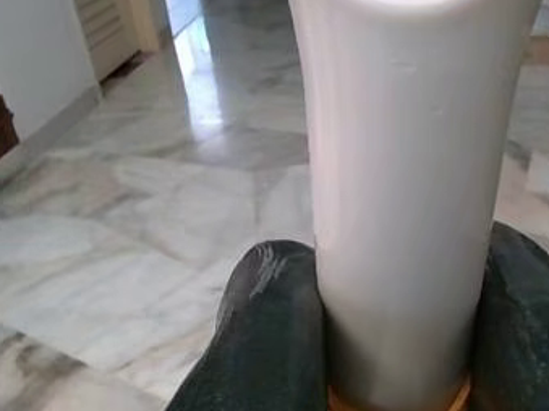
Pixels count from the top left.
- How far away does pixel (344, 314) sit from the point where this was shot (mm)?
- 79mm.
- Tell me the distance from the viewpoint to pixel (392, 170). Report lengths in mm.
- 66mm.
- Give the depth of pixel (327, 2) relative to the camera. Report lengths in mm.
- 61mm.
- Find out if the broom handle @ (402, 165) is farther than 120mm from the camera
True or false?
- False.
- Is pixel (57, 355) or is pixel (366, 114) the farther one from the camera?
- Pixel (57, 355).
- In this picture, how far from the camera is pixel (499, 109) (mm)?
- 64mm.
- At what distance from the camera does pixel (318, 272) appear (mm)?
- 83mm.
